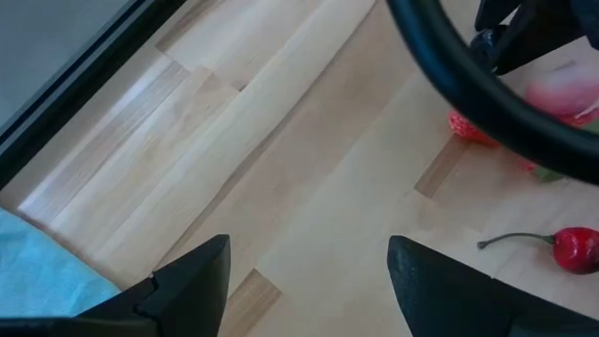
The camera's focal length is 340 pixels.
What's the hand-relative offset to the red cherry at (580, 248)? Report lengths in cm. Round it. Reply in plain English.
It's 13 cm to the right, 3 cm down and 5 cm forward.
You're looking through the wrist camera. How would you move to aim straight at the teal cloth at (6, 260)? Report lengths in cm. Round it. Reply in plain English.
About 19 cm to the left and 6 cm down.
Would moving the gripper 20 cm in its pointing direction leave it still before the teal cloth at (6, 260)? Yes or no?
no
